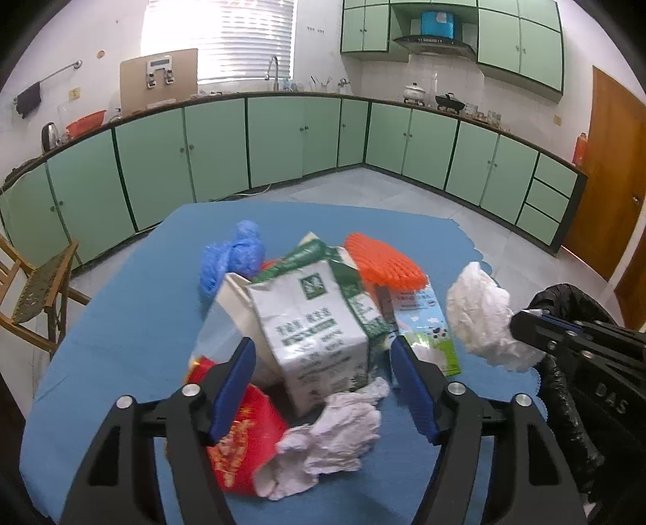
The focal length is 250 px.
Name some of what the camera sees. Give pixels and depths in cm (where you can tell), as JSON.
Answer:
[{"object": "orange foam net", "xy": [384, 263]}, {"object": "crumpled white tissue", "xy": [335, 428], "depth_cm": 11.7}, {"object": "red packet", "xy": [238, 436], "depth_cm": 11.2}, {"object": "wooden chair", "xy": [36, 299]}, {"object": "flat cow-print carton", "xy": [428, 323], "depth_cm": 20.4}, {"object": "blue plastic wad", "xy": [234, 255], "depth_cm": 21.9}]

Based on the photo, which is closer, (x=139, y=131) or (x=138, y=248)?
(x=138, y=248)

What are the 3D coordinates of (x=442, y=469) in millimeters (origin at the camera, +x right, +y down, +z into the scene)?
(29, 47, 41)

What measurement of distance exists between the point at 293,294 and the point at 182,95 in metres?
1.709

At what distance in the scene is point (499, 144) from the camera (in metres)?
1.328

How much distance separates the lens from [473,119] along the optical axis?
145.2 centimetres

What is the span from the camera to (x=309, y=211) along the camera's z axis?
42.2 centimetres

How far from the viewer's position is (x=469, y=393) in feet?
0.219

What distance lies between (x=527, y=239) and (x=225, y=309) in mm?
2207

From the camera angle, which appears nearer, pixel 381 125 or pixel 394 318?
pixel 394 318

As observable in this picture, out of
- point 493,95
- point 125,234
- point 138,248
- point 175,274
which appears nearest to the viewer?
point 175,274

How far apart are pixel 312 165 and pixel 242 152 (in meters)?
0.671

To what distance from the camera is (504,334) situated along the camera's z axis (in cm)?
12.1

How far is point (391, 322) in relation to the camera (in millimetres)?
209

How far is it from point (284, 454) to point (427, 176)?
2.300m

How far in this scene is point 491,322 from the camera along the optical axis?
127mm

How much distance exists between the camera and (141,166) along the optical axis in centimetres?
101.1

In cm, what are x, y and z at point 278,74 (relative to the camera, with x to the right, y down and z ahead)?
(-39.6, -180.2, 166.7)
